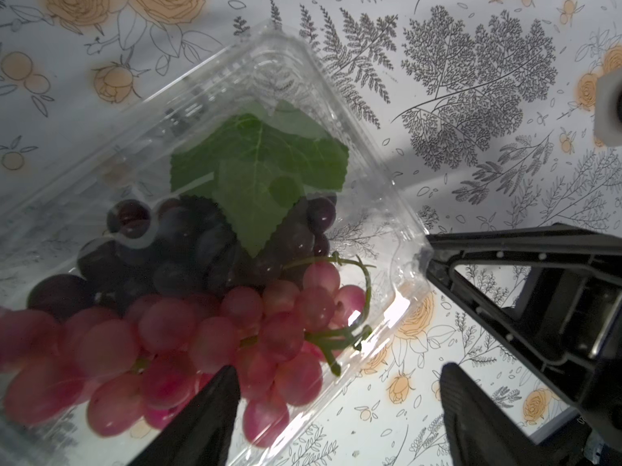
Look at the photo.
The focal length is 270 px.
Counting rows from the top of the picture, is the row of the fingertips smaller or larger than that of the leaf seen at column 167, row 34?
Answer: larger
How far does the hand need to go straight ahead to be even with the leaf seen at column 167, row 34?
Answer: 11.2 centimeters
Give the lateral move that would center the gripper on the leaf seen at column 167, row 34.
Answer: left: 9.1 centimeters
